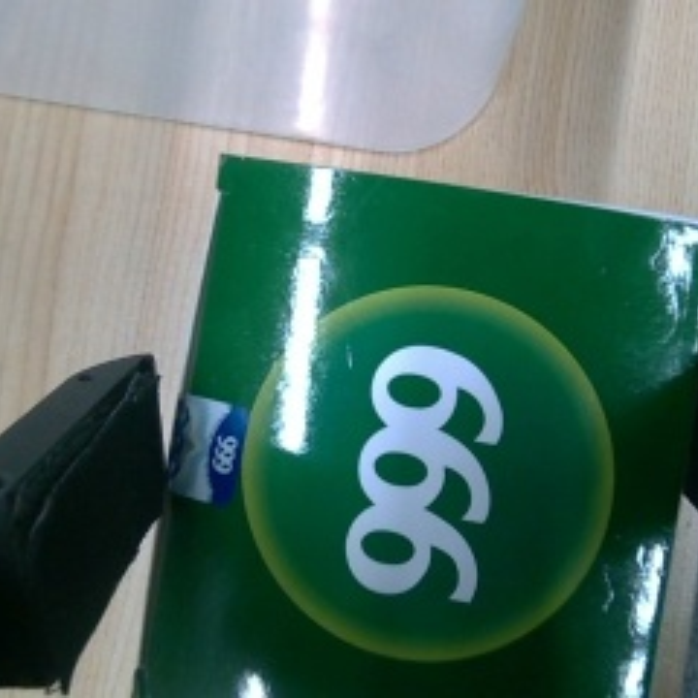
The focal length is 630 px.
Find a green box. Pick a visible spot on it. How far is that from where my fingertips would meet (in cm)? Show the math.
Where the fingertips would meet: pixel (411, 391), depth ≈ 11.4 cm
Green box: pixel (431, 428), depth ≈ 9.2 cm
Ahead = object depth - fingertip depth = 9.2 - 11.4 = -2.2 cm
Right of the fingertips ≈ 0.1 cm
Down from the fingertips ≈ 0.4 cm
Straight-line distance = sqrt(ahead^2 + right^2 + down^2) = sqrt((-2.2)^2 + 0.1^2 + 0.4^2) = 2.2 cm
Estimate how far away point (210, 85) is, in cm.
17.6
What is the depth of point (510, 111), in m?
0.17
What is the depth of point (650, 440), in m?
0.08
